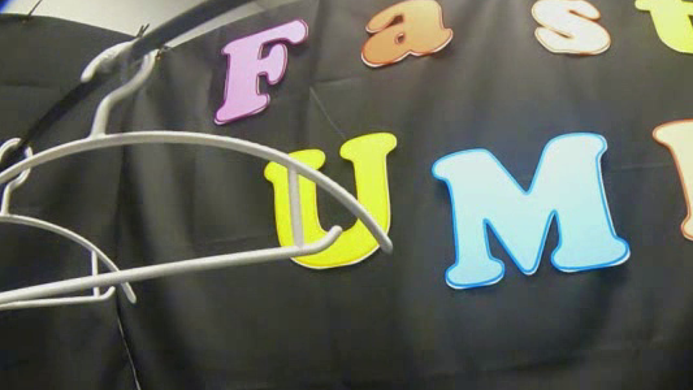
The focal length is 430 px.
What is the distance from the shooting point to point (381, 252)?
0.882 m

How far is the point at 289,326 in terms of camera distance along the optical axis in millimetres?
886

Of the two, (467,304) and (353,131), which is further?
(353,131)

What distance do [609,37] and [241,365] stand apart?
124.7 cm

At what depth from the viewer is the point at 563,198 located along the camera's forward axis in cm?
76.1

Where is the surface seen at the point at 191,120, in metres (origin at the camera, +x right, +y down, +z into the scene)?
(-0.498, -0.276, 1.218)

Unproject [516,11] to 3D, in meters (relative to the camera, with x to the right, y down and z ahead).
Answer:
(0.371, -0.567, 0.942)

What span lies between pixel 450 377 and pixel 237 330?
19.85 inches

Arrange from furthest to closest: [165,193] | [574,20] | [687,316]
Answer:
[165,193]
[574,20]
[687,316]

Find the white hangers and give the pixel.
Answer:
[115,225]

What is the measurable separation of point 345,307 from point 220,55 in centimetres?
99.2

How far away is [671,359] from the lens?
578mm

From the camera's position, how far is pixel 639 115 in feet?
2.494

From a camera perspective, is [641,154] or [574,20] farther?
[574,20]

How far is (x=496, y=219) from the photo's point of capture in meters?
0.804

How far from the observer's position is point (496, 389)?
68.6 centimetres

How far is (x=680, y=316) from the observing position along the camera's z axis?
59.9 centimetres

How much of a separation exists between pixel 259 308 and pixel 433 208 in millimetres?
464
